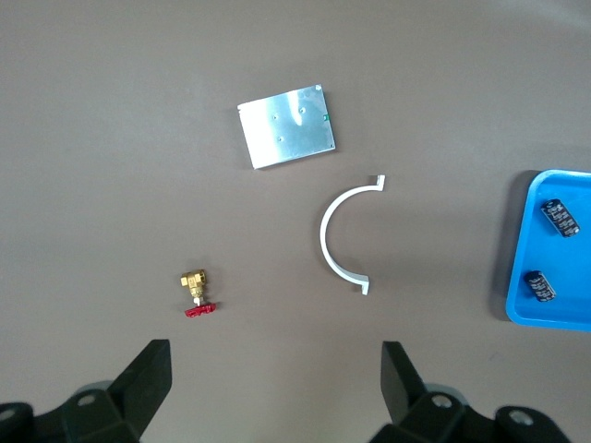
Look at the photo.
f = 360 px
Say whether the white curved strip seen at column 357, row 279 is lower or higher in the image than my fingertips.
higher
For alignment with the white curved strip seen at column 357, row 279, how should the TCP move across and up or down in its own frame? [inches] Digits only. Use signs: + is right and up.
(4.3, -2.6)
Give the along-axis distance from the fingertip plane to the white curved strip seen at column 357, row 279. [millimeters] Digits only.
429
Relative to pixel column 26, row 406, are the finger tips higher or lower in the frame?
higher
